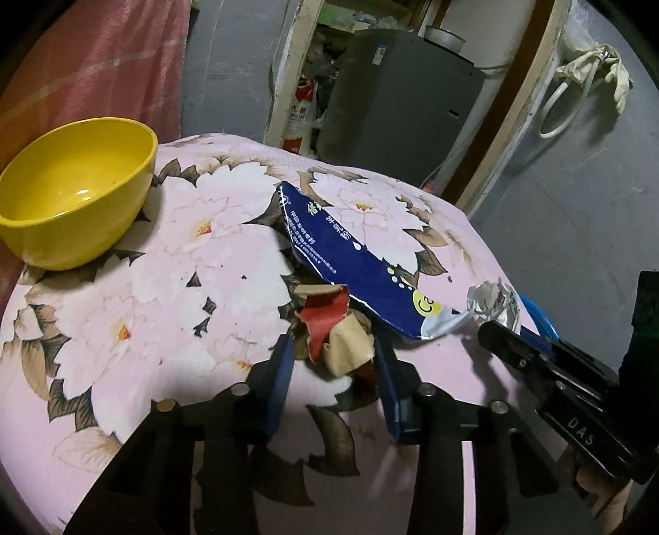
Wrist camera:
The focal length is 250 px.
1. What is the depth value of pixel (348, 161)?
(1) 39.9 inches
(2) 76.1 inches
1
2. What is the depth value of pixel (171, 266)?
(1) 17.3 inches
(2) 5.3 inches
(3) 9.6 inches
2
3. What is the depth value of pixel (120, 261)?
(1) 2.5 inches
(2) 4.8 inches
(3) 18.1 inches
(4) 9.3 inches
2
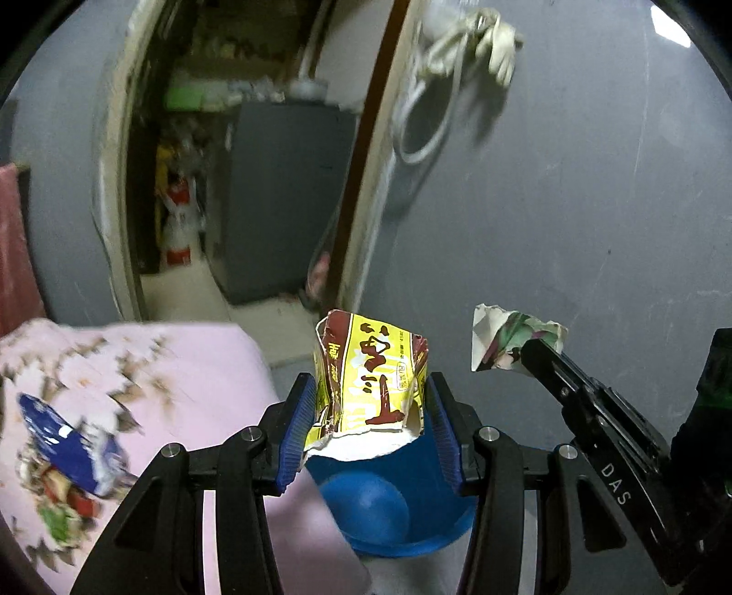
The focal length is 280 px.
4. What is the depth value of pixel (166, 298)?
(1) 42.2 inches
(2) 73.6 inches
1
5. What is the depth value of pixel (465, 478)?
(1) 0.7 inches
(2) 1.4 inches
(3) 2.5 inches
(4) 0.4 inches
3
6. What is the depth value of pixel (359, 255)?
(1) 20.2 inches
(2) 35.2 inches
2
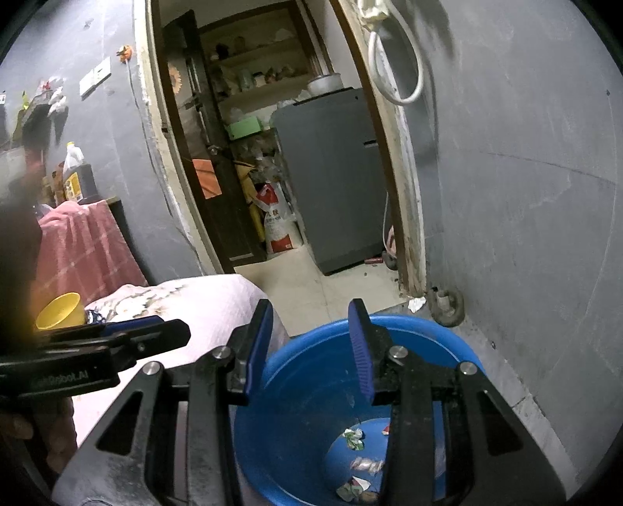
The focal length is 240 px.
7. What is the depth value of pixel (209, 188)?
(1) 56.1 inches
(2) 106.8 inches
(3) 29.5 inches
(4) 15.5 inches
1
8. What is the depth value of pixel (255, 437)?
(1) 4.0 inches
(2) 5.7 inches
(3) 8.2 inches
3
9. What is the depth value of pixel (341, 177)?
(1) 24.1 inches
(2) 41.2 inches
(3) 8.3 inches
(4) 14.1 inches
2
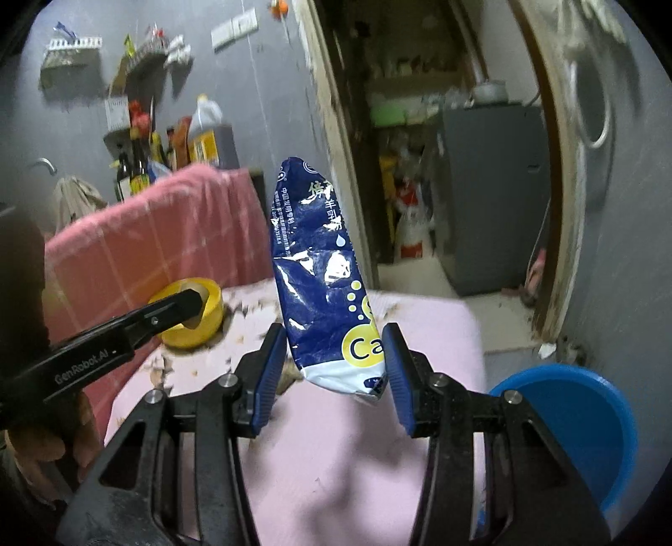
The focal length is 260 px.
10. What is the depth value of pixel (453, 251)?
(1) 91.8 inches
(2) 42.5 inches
2
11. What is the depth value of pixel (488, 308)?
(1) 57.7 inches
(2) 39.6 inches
2
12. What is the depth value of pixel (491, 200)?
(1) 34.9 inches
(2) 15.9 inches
1
